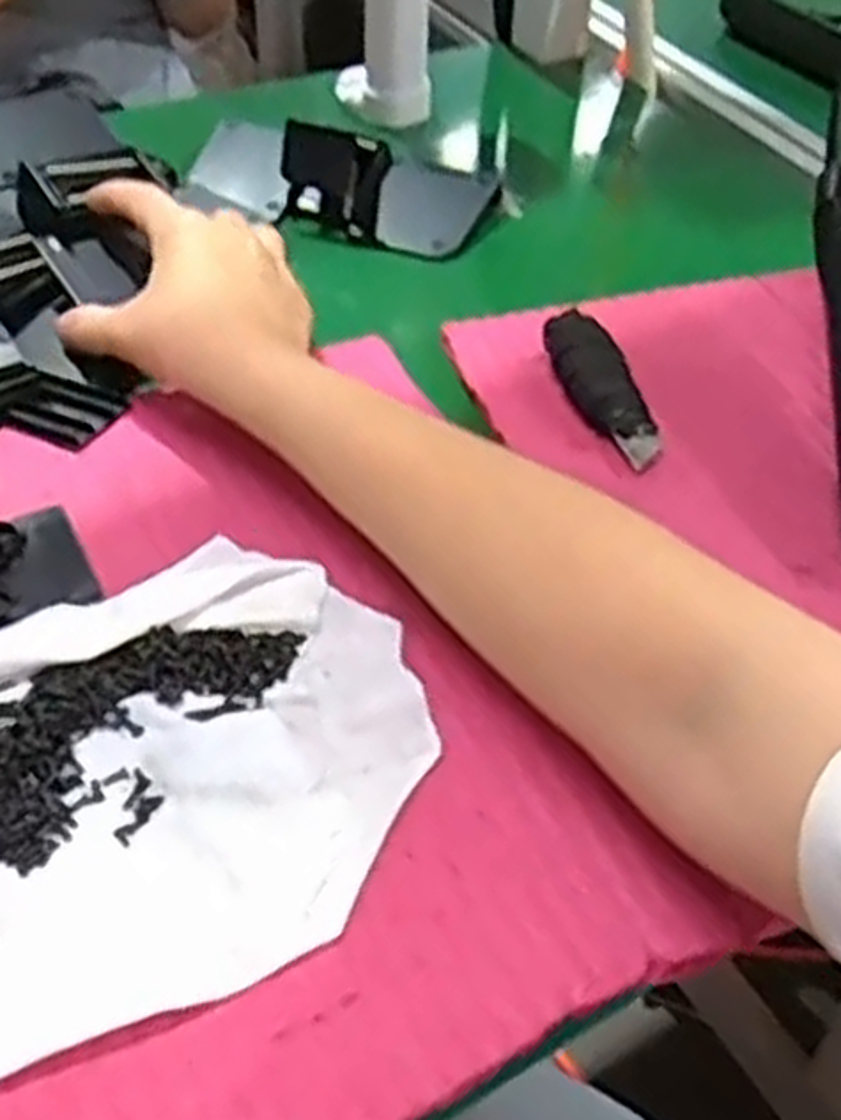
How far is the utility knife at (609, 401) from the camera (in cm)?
56.0
